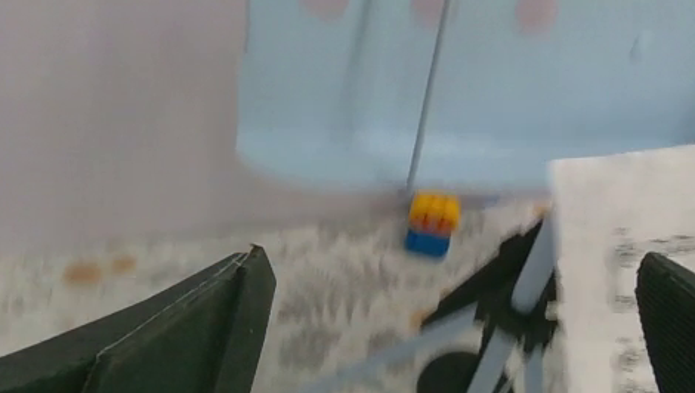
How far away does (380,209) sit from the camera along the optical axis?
2.899ft

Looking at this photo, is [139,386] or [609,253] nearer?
[139,386]

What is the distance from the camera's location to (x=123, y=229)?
794 mm

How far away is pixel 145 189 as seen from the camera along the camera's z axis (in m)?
0.761

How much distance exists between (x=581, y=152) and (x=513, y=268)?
25.9 centimetres

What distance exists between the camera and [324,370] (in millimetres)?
705

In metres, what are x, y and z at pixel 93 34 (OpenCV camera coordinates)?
(-0.225, -0.147, 0.616)

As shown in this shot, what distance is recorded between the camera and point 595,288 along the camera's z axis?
0.801 ft

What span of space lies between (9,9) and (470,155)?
1.577 feet

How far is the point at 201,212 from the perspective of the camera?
804 millimetres

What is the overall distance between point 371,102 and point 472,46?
0.158 ft

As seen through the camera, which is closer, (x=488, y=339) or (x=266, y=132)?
(x=266, y=132)

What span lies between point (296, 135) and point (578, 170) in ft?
0.368

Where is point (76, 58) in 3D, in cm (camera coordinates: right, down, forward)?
(-24.4, -12.8, 62.8)

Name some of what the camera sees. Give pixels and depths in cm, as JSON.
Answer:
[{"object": "tripod", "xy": [502, 356], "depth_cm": 49.3}]

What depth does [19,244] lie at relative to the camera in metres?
0.775

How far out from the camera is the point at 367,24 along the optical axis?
9.80 inches

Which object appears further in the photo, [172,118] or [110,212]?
[110,212]
